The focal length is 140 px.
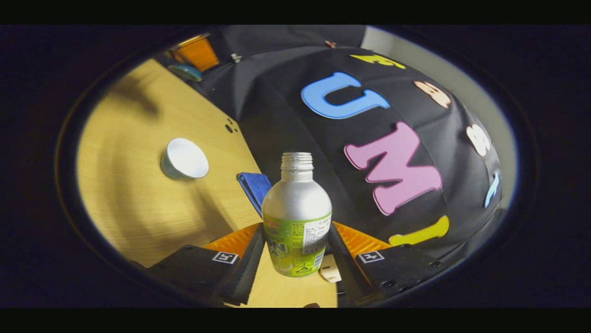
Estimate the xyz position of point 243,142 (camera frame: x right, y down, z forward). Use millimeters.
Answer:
(-224, -172, 552)

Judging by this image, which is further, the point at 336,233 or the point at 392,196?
the point at 392,196

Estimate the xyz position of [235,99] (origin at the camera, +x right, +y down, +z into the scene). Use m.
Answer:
(-0.305, -0.447, 0.537)

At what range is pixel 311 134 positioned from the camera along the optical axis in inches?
19.00

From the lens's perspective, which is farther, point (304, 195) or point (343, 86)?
point (343, 86)

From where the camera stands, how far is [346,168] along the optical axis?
45.6 centimetres

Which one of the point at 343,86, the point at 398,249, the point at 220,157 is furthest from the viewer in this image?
the point at 343,86

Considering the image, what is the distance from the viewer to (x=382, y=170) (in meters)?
0.41

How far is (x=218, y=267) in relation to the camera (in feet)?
0.17

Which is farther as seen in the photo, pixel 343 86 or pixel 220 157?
pixel 343 86

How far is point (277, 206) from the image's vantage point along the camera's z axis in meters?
0.11

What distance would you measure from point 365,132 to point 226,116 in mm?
579

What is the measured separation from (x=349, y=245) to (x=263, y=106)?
0.63m

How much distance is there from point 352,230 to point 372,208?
389 mm

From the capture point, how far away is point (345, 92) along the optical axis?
422 mm

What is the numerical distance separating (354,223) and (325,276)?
0.28 metres

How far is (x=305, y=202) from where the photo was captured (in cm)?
10.8

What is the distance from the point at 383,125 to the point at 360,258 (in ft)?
1.69

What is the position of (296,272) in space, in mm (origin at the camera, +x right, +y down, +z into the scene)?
(0, 116, 115)

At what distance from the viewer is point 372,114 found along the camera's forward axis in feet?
1.33

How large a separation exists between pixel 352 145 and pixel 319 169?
15.3cm

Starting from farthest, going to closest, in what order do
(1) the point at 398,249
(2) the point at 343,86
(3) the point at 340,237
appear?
(2) the point at 343,86 > (3) the point at 340,237 > (1) the point at 398,249

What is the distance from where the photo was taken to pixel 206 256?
0.198ft
